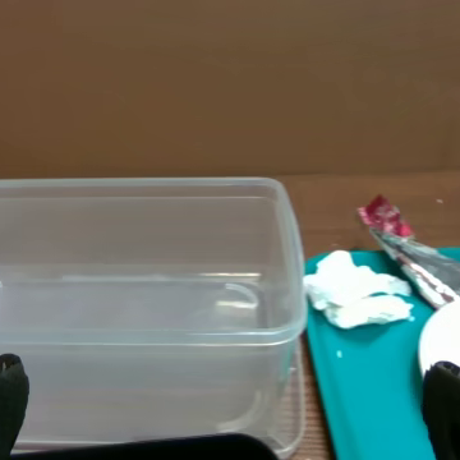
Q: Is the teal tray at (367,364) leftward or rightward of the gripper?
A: I'm going with right.
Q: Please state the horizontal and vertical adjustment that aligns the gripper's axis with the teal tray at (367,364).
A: It's 10.3 centimeters right and 15.0 centimeters down.
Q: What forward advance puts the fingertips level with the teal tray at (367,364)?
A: Still 16.0 centimeters.
